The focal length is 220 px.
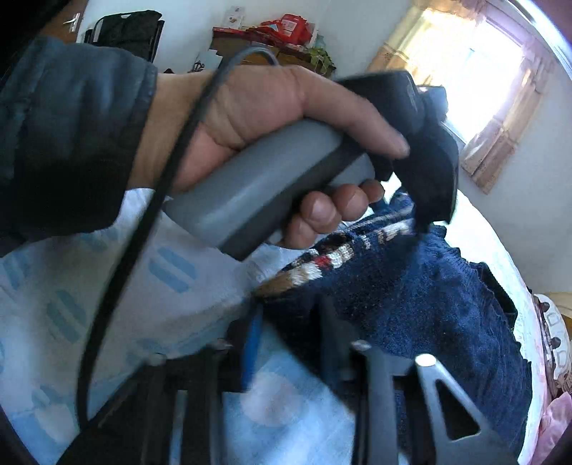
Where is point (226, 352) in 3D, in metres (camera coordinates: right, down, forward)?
(-0.024, 0.041, 0.075)

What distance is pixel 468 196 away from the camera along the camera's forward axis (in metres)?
1.331

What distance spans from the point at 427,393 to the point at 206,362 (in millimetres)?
77

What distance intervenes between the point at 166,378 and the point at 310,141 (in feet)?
0.368

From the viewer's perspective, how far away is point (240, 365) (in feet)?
0.235

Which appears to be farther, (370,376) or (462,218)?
(462,218)

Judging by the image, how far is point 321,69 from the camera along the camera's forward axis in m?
1.556

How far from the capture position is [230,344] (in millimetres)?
80

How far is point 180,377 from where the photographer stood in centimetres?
6.0

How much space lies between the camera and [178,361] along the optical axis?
0.067 m

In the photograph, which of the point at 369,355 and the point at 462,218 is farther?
the point at 462,218

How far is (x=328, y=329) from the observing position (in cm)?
9.0

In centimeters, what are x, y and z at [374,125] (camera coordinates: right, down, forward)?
(4.0, -5.6, 8.5)

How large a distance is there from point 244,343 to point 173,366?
3.1 cm

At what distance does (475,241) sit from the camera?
377 millimetres

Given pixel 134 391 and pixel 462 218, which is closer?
pixel 134 391
